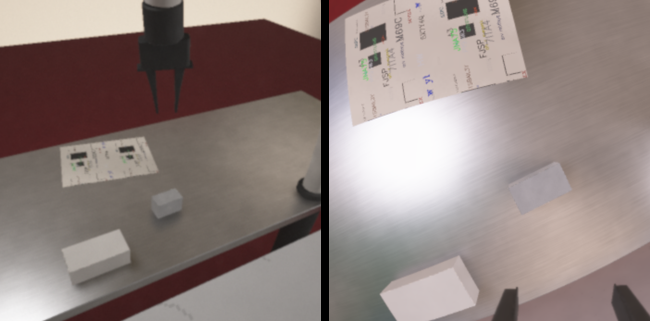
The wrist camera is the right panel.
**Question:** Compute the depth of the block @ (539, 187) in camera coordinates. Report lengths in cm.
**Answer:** 35.0

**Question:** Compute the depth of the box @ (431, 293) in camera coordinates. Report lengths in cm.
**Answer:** 36.8

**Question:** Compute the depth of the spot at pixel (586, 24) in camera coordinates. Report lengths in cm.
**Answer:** 38.7

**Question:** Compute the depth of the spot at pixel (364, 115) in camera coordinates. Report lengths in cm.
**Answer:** 42.3

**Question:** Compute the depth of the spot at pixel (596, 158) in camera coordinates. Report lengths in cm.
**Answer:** 39.0

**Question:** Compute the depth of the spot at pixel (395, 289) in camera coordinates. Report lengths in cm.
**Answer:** 37.3

